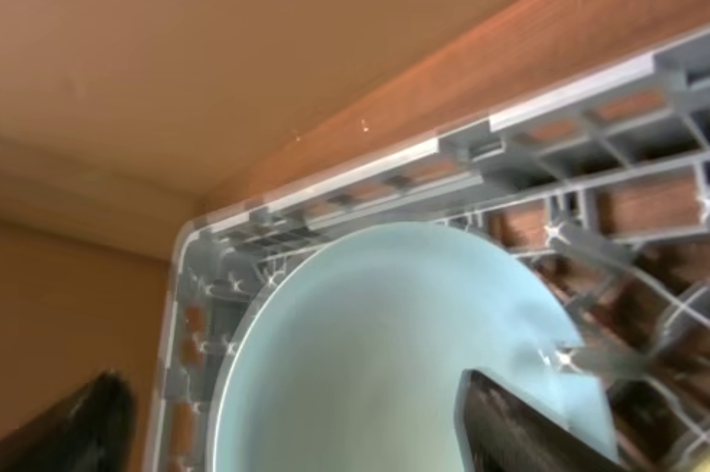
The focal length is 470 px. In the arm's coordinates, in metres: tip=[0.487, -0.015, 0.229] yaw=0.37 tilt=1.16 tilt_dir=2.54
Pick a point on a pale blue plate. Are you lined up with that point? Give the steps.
Pale blue plate: at (412, 305)
Going straight down, the gripper lands at: (672, 415)
Error right in the image: about -0.055 m
Error up in the image: about 0.046 m
Image right, in the arm's axes = (cos(yaw), sin(yaw)) = (cos(0.37), sin(0.37)) = (0.932, 0.362)
Image up, in the arm's axes = (-sin(yaw), cos(yaw)) = (-0.362, 0.932)
Move = error right * image right + error up * image up = -0.055 * (0.932, 0.362) + 0.046 * (-0.362, 0.932) = (-0.068, 0.023) m
Target = tip + move = (0.487, -0.015) + (-0.068, 0.023) = (0.419, 0.008) m
Distance to move = sqrt((-0.068)^2 + 0.023^2) = 0.072 m
Lined up (within 0.02 m)? 0.072 >= 0.02, so no
